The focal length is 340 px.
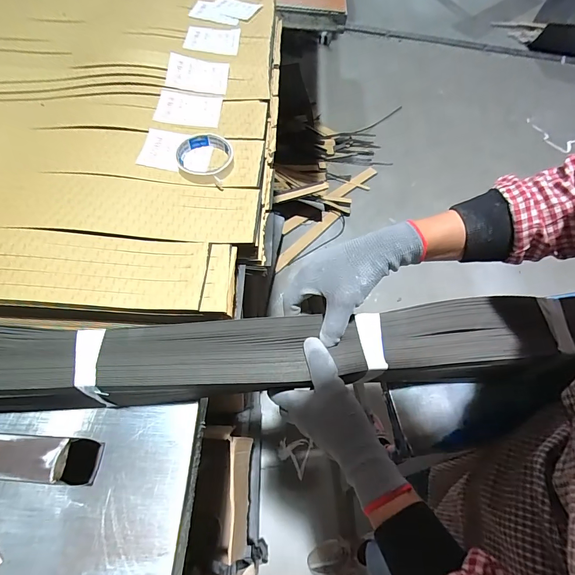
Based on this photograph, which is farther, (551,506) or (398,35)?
(398,35)

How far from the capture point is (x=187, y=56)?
23.81 inches

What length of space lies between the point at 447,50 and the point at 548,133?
73.9 centimetres

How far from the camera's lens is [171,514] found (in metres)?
0.38

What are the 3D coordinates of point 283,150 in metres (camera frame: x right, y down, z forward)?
(-0.018, -0.604, 1.512)

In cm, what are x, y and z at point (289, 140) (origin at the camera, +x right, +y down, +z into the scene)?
(1.1, -67.0, 156.1)

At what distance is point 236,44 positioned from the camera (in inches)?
25.30

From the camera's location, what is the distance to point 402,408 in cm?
44.4

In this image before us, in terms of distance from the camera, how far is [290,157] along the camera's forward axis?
1532mm

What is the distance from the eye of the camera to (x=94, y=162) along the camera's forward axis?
0.50 metres

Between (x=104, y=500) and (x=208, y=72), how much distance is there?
654 millimetres

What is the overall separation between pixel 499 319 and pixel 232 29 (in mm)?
702

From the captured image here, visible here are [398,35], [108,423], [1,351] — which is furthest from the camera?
[398,35]

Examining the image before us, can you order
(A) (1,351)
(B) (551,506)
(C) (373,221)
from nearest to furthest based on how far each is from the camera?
(B) (551,506) < (A) (1,351) < (C) (373,221)

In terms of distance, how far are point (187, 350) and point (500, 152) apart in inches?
79.74

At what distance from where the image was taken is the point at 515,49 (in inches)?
81.91

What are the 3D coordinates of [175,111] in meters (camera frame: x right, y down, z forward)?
(-0.186, -0.293, 0.571)

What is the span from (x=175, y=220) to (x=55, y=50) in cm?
46.9

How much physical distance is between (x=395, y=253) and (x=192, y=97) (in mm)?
464

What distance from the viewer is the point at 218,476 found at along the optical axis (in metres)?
0.96

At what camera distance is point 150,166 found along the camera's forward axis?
50.9 centimetres

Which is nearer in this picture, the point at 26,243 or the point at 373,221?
the point at 26,243

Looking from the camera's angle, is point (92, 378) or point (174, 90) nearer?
point (92, 378)
